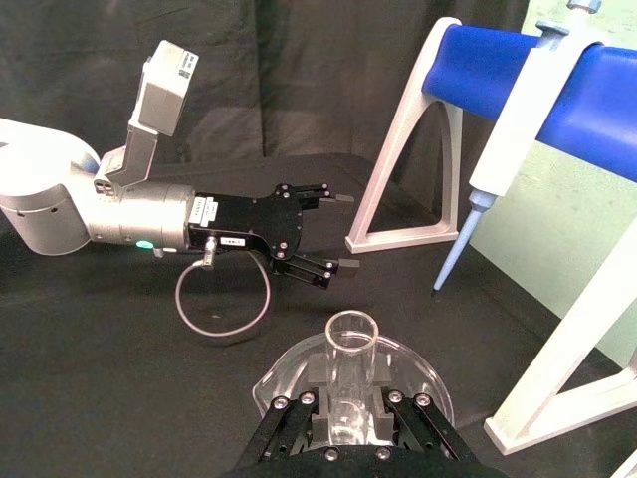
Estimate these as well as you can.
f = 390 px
> How far off is point (600, 226) from whoever took this picture?
65.5 cm.
> i need the depth for the test tube at (349, 382)
14.0 cm.
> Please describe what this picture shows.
A robot arm with a black gripper lies over a dark surface, near a pipette on a blue and white stand, while another gripper in front holds a clear glass tube above a round transparent dish.
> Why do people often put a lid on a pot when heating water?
A lid keeps the heat in, so the water boils sooner.
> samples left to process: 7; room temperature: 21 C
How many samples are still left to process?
7 samples
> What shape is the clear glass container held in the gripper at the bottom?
It is a tall, narrow cylinder with a flared rim.
